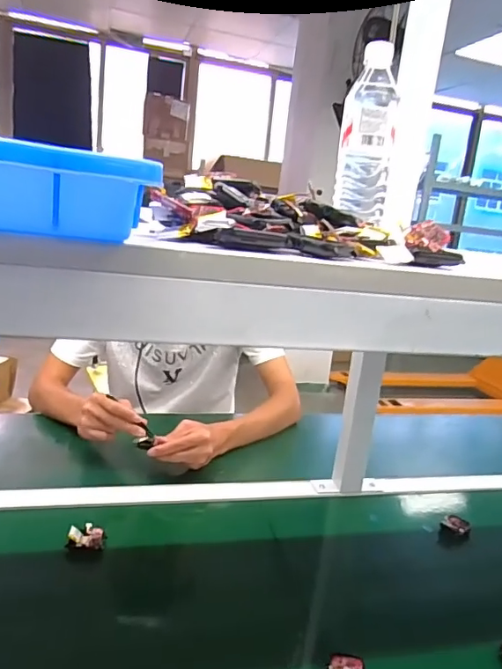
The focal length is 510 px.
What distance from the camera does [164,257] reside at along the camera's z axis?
0.289m

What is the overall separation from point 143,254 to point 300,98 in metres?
2.669

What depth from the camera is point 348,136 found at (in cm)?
58.9

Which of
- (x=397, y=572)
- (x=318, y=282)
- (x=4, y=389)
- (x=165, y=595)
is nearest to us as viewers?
(x=318, y=282)

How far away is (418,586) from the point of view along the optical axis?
2.299 ft

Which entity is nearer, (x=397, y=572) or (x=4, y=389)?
(x=397, y=572)

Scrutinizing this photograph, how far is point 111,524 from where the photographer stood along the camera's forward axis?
0.864m

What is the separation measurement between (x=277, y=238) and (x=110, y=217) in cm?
10.6

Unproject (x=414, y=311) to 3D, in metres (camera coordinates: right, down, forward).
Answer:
(0.107, -0.015, 0.335)

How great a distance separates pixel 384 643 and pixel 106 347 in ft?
2.454

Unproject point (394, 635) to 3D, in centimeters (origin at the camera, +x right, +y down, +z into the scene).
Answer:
(19.8, 41.5, 70.1)

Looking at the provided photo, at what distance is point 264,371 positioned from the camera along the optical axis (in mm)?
1061

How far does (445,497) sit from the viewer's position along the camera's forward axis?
2.750 feet

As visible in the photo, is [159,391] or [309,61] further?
[309,61]

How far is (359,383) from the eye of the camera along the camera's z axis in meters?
0.789

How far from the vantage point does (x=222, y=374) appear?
115.8 centimetres

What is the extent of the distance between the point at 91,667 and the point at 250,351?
643mm

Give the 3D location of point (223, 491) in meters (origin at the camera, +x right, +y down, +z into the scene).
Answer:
(-0.046, 0.260, 0.842)

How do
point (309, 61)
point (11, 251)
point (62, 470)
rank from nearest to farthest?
point (11, 251) → point (62, 470) → point (309, 61)

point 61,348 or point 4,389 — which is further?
point 4,389

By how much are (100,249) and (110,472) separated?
0.704 m

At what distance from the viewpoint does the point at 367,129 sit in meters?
0.578

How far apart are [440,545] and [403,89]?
0.656 meters
